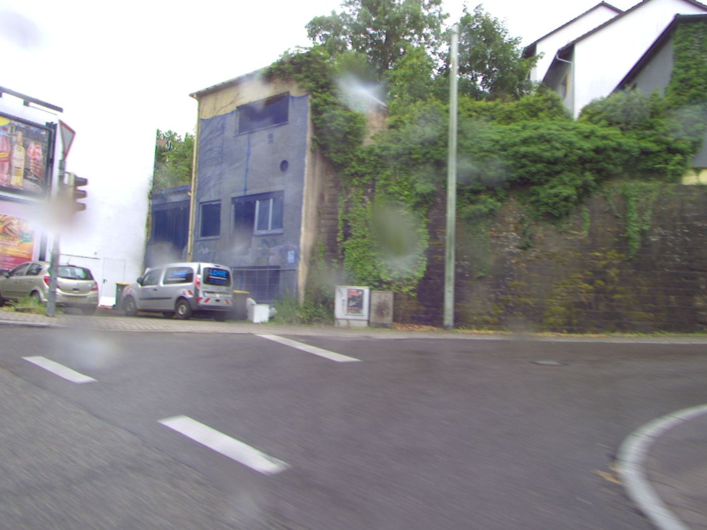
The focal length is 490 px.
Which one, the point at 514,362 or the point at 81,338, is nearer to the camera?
the point at 81,338

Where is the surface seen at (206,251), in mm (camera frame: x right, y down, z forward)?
(-6334, -555, 20983)

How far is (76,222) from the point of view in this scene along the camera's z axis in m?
20.7

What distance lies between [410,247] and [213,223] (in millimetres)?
14493

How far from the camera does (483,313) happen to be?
1694cm

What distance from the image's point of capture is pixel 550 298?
16.8 m

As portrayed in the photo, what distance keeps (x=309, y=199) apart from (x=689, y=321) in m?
13.5

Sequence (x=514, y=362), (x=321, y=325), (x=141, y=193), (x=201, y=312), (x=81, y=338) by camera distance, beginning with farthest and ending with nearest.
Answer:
(x=141, y=193) → (x=321, y=325) → (x=201, y=312) → (x=514, y=362) → (x=81, y=338)

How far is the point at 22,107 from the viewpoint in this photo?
757 inches

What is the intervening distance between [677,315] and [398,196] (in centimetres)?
1015

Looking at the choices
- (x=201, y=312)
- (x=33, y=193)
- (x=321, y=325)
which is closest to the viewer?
(x=201, y=312)

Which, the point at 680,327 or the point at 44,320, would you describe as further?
the point at 680,327

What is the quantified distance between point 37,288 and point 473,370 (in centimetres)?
1225

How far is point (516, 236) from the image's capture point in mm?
17663

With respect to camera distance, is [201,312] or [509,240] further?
[509,240]

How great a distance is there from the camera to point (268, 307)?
1689cm

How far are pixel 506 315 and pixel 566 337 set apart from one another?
209 cm

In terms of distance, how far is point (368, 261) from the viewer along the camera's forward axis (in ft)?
58.9

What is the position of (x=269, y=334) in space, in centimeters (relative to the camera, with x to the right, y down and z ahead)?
(-196, 157, 1138)

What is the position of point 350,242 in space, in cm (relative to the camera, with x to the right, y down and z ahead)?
(-13, -78, 1824)

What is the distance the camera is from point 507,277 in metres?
17.2

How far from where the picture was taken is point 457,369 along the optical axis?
8.25m

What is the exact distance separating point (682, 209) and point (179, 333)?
16989mm
